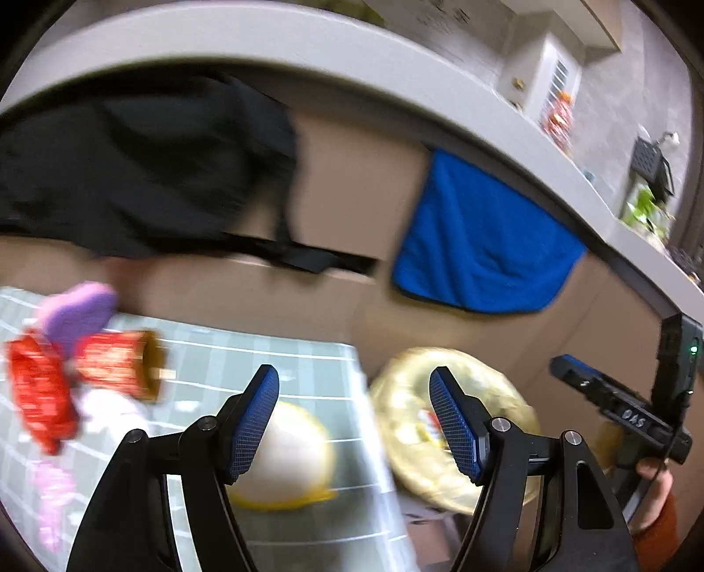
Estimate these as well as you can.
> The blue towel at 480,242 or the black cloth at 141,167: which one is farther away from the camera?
blue towel
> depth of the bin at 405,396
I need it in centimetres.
29.0
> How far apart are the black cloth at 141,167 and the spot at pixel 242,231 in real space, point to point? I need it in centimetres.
12.1
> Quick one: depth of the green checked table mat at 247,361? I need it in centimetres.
26.8
